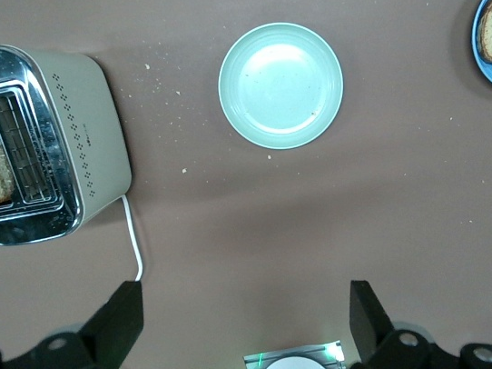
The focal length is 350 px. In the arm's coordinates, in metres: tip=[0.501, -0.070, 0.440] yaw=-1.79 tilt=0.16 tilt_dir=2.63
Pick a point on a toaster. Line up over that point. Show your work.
Toaster: at (44, 101)
Where the gripper would land: (275, 128)
Gap right in the picture ≈ -0.272 m
Gap up in the picture ≈ 0.066 m
Picture right, in the arm's axes = (cos(yaw), sin(yaw)) = (cos(-1.79), sin(-1.79)) = (-0.217, -0.976)
Picture up, in the arm's axes = (-sin(yaw), cos(yaw)) = (0.976, -0.217)
Move = gap right · picture right + gap up · picture up = -0.272 · (-0.217, -0.976) + 0.066 · (0.976, -0.217) = (0.123, 0.251) m
Target = tip + move = (0.501, -0.070) + (0.123, 0.251) = (0.624, 0.181) m
Length of the move = √(0.123² + 0.251²) = 0.280 m
Lined up already (within 0.02 m)? 0.280 ≥ 0.02, so no
